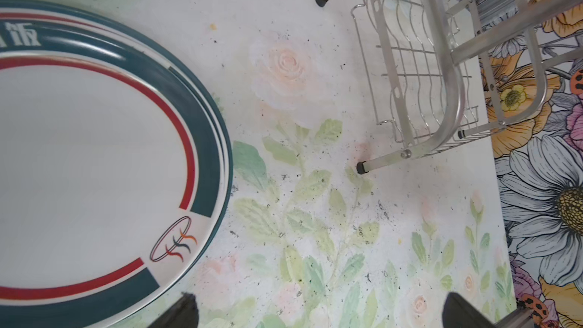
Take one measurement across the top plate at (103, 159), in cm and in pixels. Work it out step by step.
Physical size ≈ 19.6 cm
Opposite edges: (102, 17), (102, 327)
Apparent size = 327 - 17 = 310 px
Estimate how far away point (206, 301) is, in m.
0.217
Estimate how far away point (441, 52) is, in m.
0.229
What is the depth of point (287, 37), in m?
0.312
